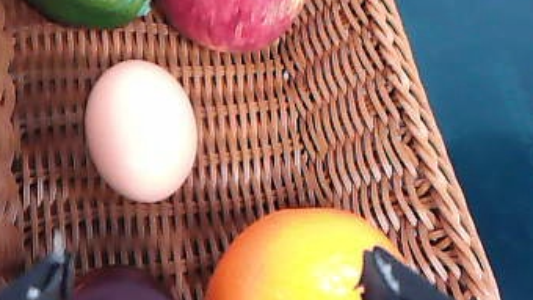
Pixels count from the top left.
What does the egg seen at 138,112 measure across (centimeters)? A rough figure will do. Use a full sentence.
The true width of the egg seen at 138,112 is 4 cm.
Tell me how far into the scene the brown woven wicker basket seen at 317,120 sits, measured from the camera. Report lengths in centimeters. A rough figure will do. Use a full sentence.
The brown woven wicker basket seen at 317,120 sits 33 cm from the camera.
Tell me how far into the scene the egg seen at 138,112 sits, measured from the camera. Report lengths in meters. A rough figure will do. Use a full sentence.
From the lens, the egg seen at 138,112 is about 0.27 m away.
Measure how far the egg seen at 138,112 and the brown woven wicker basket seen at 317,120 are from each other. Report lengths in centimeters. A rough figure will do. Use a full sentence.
Measured point to point, the egg seen at 138,112 and the brown woven wicker basket seen at 317,120 are 9 cm apart.
